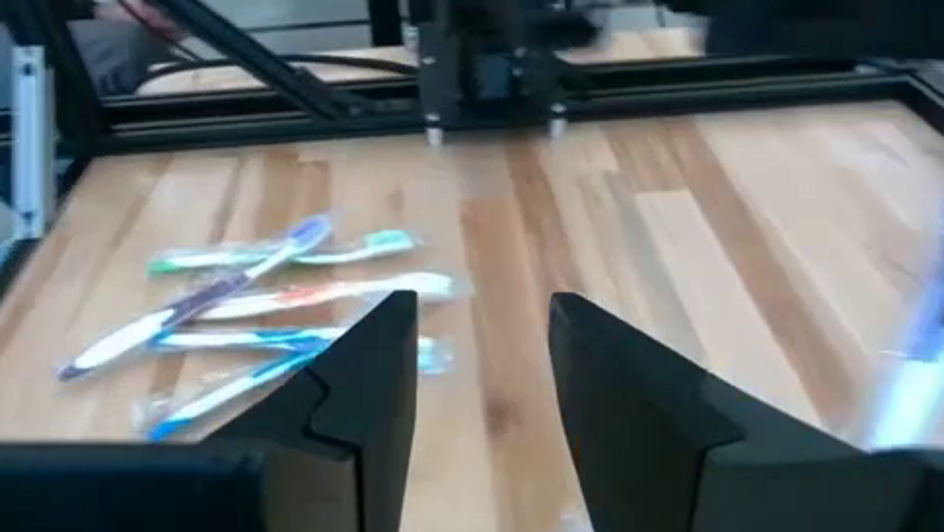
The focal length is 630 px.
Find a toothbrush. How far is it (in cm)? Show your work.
Pixel: (148, 326)
Edges: (61, 378), (330, 221)
Span in the image = √((330 − 61)² + (378 − 221)²) = 311 px
Actual span ≈ 18.6 cm
Distance from the camera = focal length × actual span ÷ span in the image = 630 × 18.6 ÷ 311 = 37.7 cm
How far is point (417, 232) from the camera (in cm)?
46.2
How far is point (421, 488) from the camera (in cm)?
31.3
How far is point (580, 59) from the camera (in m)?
0.632
